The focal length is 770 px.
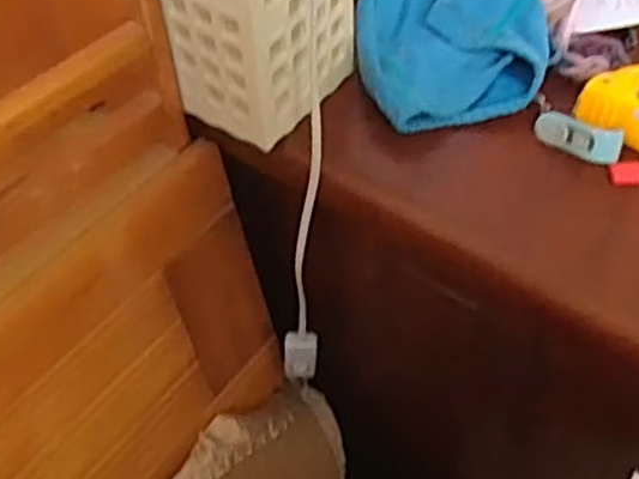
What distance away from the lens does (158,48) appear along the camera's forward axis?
468 millimetres

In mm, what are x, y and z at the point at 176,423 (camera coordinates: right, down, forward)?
(-107, 135, 603)

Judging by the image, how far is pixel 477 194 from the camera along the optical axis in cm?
48.1

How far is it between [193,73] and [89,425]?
9.55 inches

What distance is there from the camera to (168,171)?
0.518 m

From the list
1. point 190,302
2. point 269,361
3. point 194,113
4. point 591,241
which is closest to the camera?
point 591,241

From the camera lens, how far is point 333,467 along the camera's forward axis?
2.309 ft

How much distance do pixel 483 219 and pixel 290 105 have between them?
0.140 metres

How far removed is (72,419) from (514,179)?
0.322m

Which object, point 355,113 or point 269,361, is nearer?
point 355,113

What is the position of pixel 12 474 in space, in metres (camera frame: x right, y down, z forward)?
(-0.187, 0.141, 0.493)

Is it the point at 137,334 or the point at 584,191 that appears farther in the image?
the point at 137,334

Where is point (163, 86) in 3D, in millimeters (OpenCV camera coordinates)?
(-102, -100, 494)

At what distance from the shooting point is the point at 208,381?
61.6cm

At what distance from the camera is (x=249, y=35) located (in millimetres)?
423

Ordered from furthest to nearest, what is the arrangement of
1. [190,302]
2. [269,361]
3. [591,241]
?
[269,361] → [190,302] → [591,241]

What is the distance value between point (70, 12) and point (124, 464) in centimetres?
32.2

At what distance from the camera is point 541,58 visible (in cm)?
49.1

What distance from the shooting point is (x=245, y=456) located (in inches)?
24.82

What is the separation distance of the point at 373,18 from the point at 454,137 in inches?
3.96

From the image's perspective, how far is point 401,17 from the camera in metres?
0.547

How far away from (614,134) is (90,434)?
1.271ft
